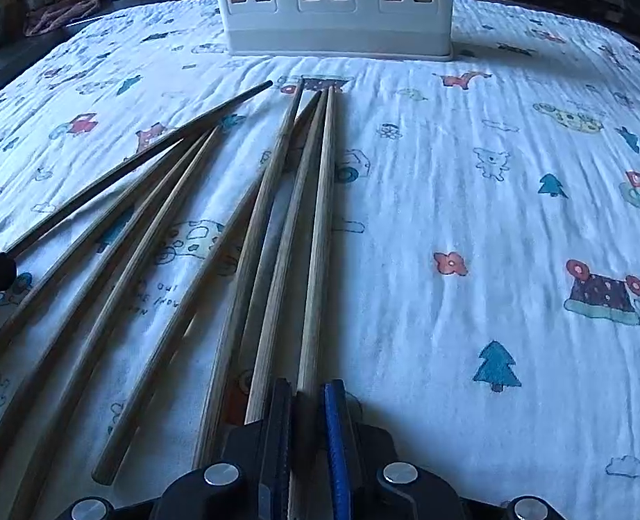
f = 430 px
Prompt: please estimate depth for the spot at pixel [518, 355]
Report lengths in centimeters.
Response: 13.2 centimeters.

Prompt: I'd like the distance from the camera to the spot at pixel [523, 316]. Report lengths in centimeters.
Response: 14.2 centimeters.

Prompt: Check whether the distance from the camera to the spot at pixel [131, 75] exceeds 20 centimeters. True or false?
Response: True.

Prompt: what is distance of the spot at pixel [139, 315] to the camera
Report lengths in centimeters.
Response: 15.2 centimeters.

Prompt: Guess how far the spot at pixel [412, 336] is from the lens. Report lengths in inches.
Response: 5.5 inches.

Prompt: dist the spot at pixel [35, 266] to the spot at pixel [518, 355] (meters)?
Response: 0.214 meters.

